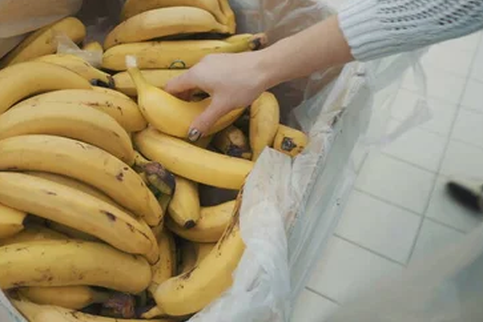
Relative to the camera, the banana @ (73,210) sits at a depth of 87.5 cm.
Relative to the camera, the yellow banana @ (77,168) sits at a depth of 90.0 cm.
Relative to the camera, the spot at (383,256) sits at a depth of 138.0 cm.
